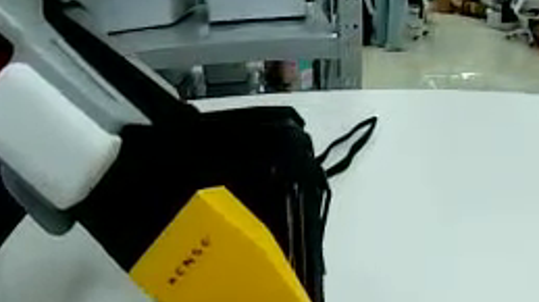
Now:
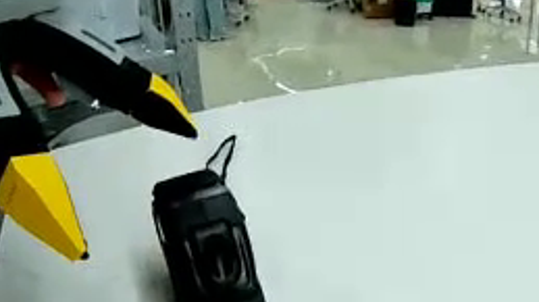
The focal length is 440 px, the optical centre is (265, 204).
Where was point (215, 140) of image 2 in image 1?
[350, 120]
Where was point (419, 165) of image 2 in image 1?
out of view
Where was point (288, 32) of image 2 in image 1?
[464, 55]
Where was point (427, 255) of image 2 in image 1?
out of view
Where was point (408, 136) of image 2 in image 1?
out of view
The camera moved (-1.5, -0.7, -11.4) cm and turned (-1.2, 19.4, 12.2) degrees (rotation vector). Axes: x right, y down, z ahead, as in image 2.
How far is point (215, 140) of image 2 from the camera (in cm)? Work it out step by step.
Match in image 1: (350, 120)
Lens distortion: small
Without the rotation = (350, 120) rotated by (1.2, -19.4, -12.2) degrees = (180, 110)
Disparity in x = 180 - 215 = -35 px
Pixels from centre = 180 - 265 = -85 px
Depth = (focal length * move right - pixels from centre * move ahead) / disparity = (440 * (-1.5) - (-85) * (-11.4)) / (-35) = (-660 - 969) / (-35) = -1629 / (-35) = 46.5 cm
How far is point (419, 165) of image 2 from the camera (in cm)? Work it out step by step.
Match in image 1: out of view, so can't triangulate
Depth by eye ~ 40.7 cm
